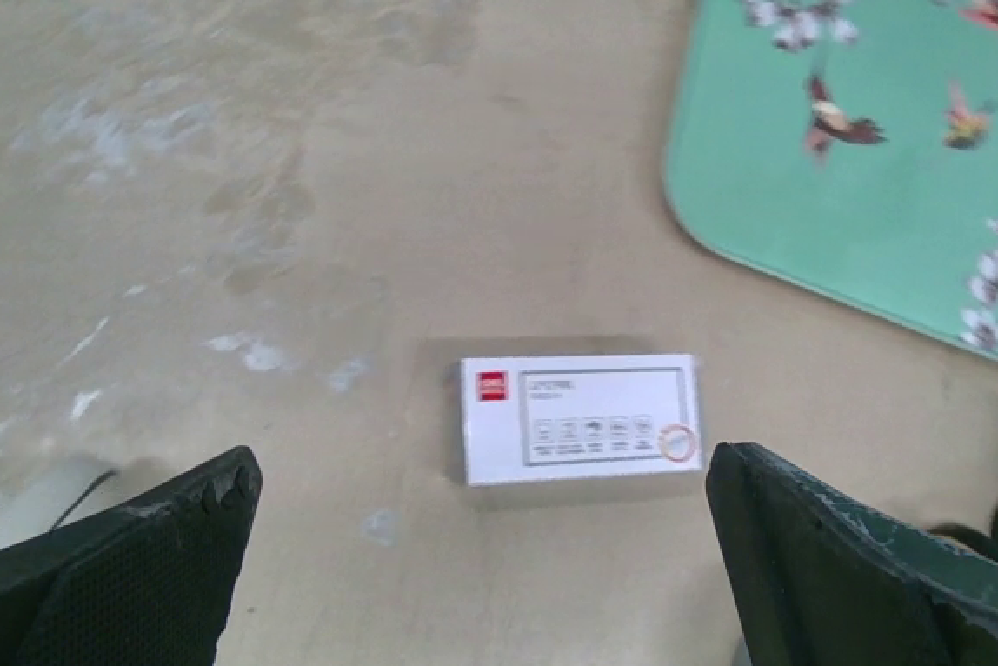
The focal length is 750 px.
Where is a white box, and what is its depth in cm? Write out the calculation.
Position in the image: (571, 414)
Opposite edges: (465, 422), (697, 409)
Span in pixels = sqrt((697 - 465)**2 + (422 - 409)**2) = 232 px
Physical span ~ 10.9 cm
Depth = focal length * physical span / span in pixels = 750 * 10.9 / 232 = 35.2 cm
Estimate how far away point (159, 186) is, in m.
0.330
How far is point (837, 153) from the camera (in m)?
0.437
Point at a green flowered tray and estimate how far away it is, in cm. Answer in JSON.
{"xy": [892, 152], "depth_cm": 44.9}
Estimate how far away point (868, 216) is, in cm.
43.7
